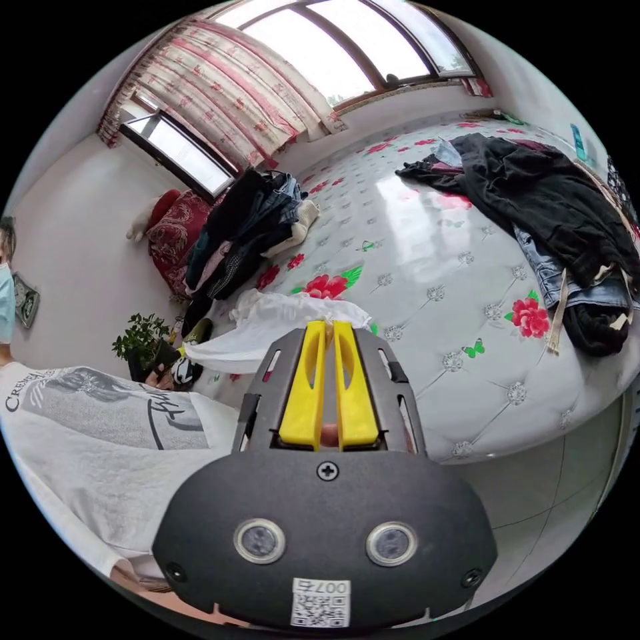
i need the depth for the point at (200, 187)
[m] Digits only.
1.33

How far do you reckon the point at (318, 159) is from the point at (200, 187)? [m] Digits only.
1.26

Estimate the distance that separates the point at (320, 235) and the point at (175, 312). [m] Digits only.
1.66

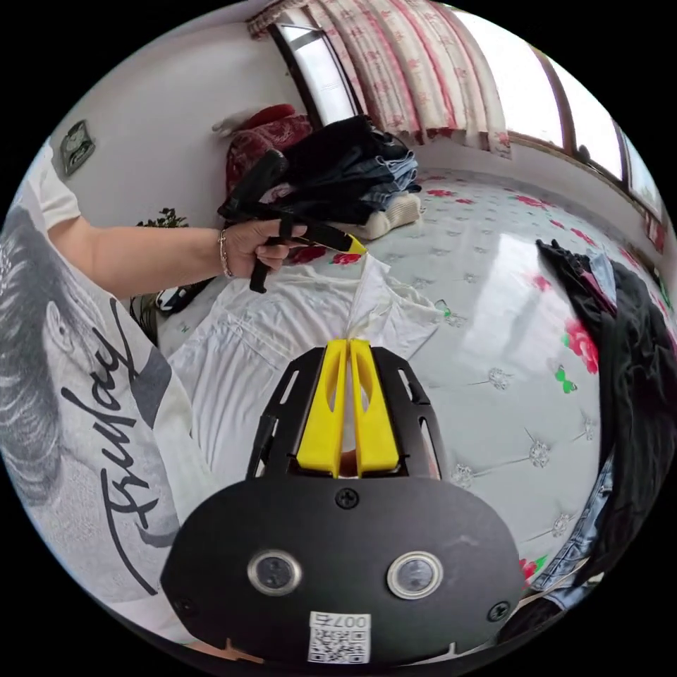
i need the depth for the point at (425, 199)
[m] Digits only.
0.79

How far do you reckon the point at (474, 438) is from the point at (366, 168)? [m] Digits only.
0.70

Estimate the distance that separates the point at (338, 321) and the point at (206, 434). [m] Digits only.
0.35

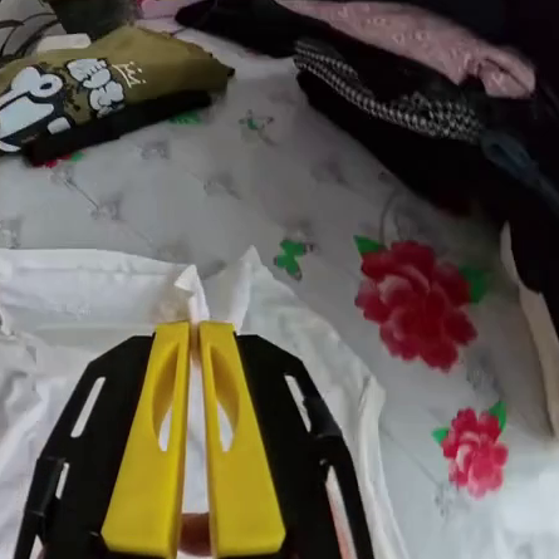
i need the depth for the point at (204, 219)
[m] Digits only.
0.44

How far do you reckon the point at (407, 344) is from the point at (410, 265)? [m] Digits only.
0.11

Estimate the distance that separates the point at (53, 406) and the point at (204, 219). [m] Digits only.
0.29

